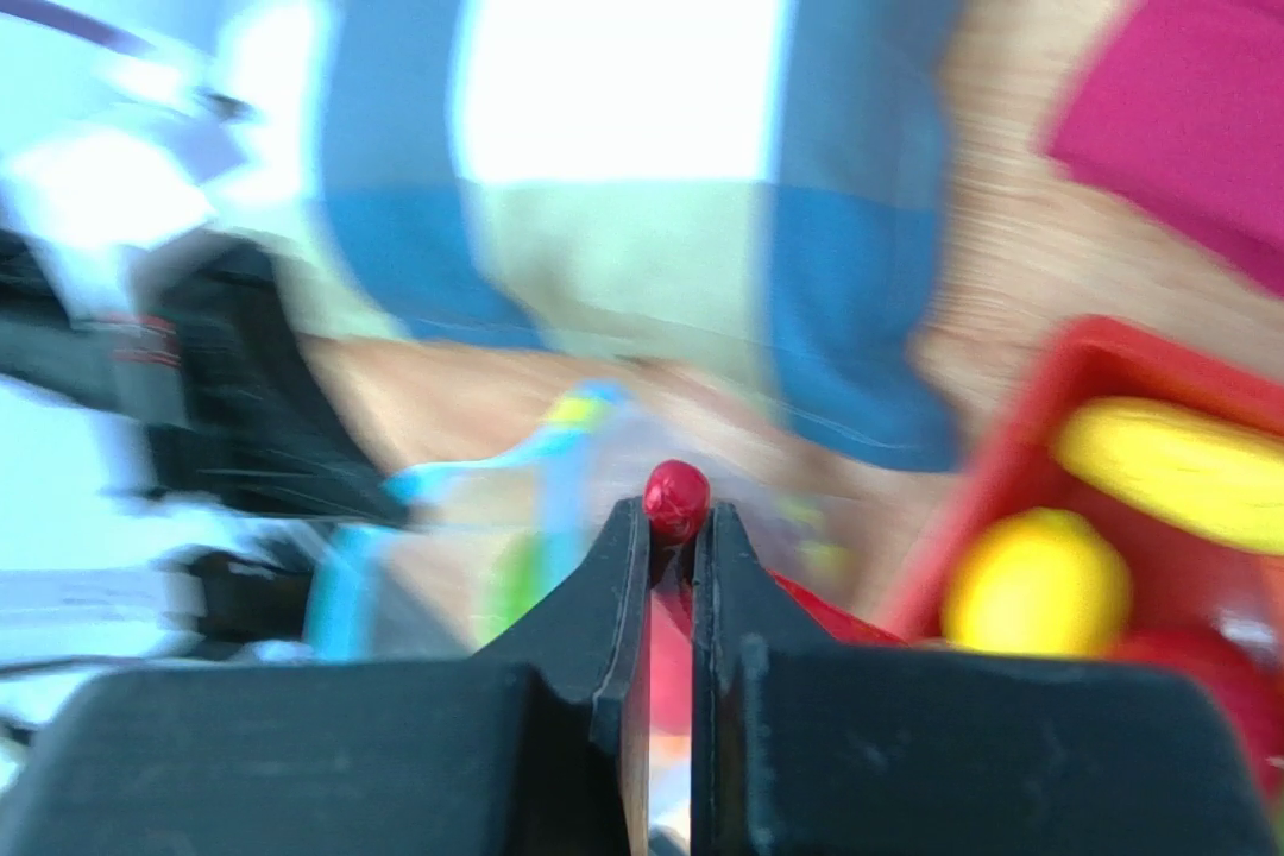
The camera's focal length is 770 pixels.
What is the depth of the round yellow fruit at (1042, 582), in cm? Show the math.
Actual size ≈ 8.1 cm
Edge pixels: (953, 577), (1130, 587)
Apparent size = √((1130 − 953)² + (587 − 577)²) = 177 px
Distance from the camera = focal length × actual size ÷ apparent size = 770 × 8.1 ÷ 177 = 35.2 cm
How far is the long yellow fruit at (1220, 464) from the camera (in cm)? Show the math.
Actual size ≈ 4.9 cm
Edge pixels: (1199, 535), (1233, 425)
Apparent size = √((1233 − 1199)² + (535 − 425)²) = 115 px
Distance from the camera = focal length × actual size ÷ apparent size = 770 × 4.9 ÷ 115 = 32.8 cm
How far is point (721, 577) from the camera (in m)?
0.102
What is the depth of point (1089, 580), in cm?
34.8
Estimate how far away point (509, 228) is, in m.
0.471
